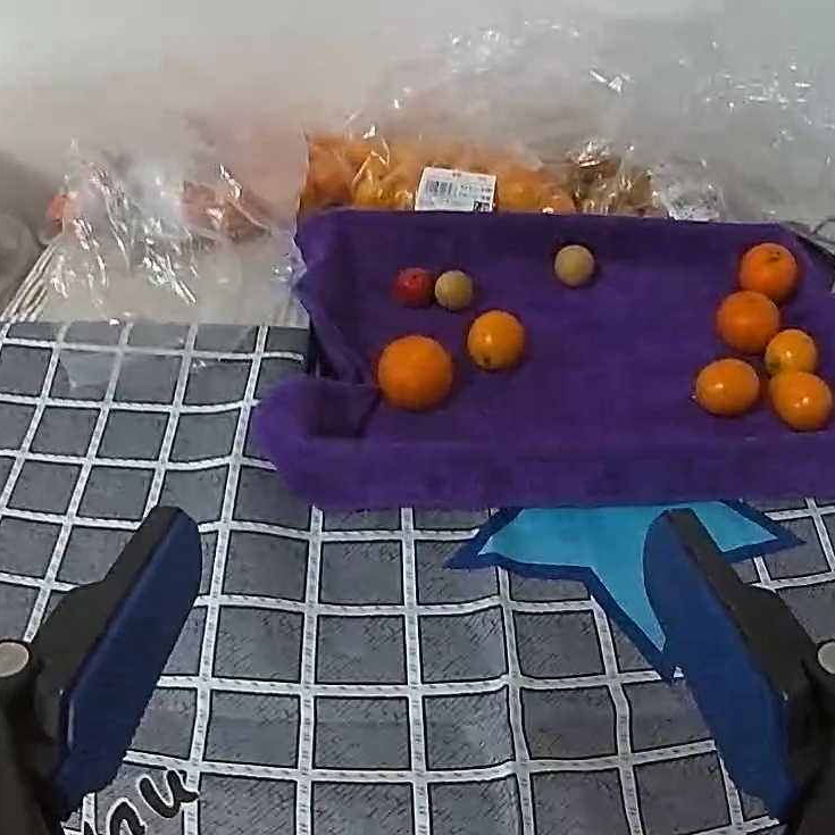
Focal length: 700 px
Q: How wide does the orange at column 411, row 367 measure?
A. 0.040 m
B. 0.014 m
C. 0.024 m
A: A
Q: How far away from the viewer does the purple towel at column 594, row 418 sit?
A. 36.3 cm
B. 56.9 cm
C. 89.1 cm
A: A
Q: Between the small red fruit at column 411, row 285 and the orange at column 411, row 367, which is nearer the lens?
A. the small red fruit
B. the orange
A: B
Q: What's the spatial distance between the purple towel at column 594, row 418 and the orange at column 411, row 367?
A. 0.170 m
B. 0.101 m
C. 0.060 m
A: B
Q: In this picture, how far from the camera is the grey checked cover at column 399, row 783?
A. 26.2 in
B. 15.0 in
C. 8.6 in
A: C
